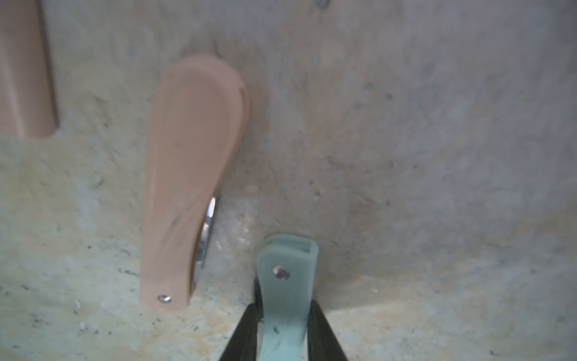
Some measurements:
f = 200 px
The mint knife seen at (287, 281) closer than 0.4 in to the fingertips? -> Nope
